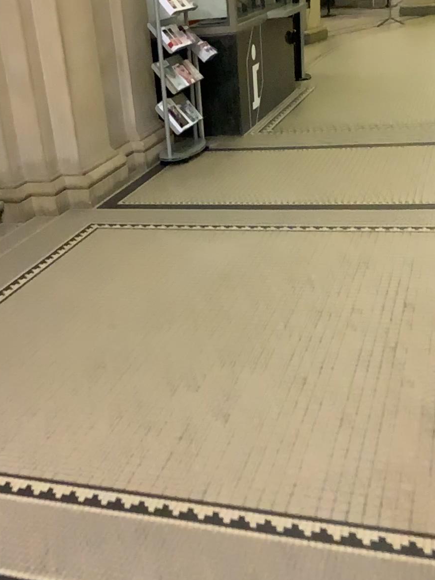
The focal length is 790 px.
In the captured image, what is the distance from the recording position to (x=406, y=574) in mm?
2110

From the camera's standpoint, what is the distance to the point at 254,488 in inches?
97.7

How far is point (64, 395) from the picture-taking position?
310cm

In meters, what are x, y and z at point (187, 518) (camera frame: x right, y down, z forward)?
(-0.09, 0.68, 2.38)

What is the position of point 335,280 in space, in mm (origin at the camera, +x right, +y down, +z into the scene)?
(588, -48, 3963)

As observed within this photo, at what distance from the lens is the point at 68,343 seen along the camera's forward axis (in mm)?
3526

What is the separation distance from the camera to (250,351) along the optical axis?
334cm

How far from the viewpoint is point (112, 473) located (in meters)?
2.61

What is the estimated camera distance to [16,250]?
471 cm

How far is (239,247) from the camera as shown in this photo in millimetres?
4519

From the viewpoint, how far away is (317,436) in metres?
2.72

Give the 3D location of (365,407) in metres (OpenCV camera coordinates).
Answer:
(0.53, 0.42, 2.86)
